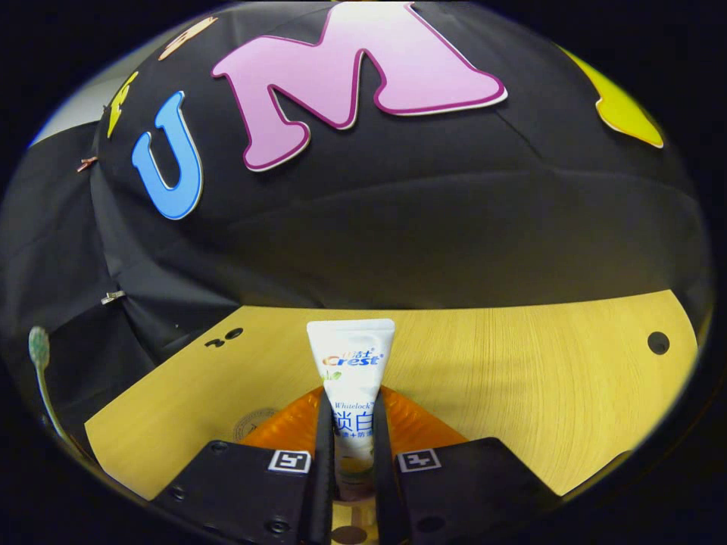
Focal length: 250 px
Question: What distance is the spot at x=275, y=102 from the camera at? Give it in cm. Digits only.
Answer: 23.8

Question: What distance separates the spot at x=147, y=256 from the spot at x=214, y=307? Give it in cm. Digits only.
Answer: 34.3

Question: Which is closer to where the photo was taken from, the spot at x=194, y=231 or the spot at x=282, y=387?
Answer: spot at x=282, y=387

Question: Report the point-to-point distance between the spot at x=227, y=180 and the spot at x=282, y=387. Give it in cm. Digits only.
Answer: 39.6

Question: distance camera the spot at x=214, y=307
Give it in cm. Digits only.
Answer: 72.1

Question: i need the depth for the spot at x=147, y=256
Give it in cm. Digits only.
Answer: 60.7

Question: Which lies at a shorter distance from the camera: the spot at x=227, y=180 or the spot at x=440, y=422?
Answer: spot at x=440, y=422

